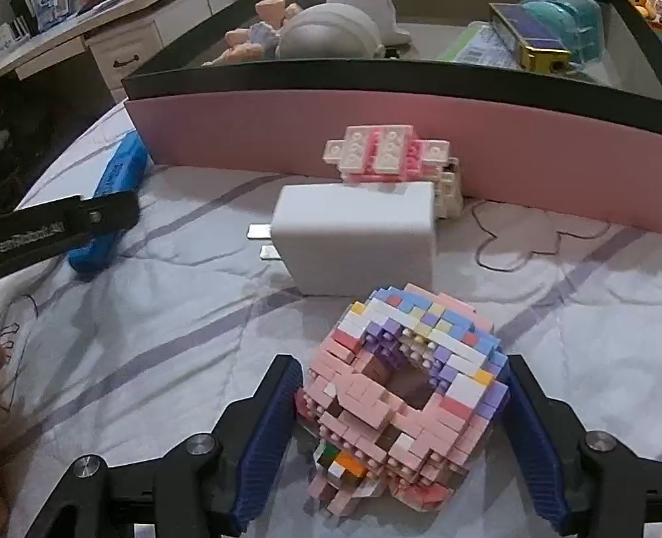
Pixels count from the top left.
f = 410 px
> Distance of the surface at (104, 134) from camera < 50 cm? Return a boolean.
true
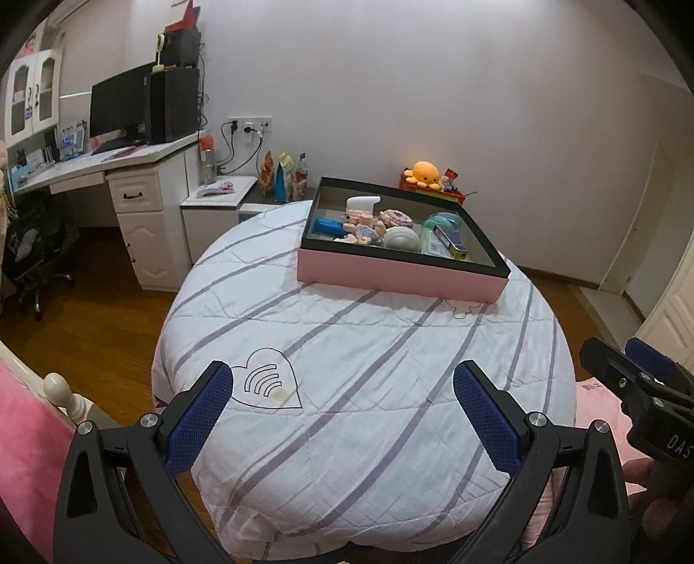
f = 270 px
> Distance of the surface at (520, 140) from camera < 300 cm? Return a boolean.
true
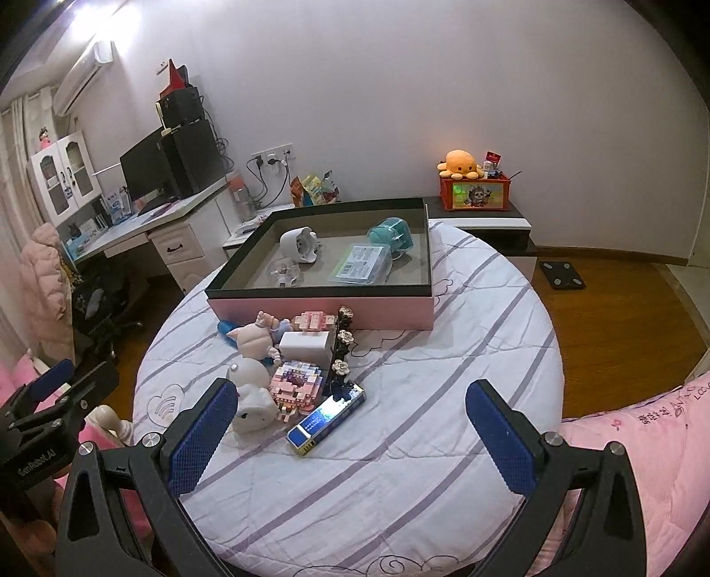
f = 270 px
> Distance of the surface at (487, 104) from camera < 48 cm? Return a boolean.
false
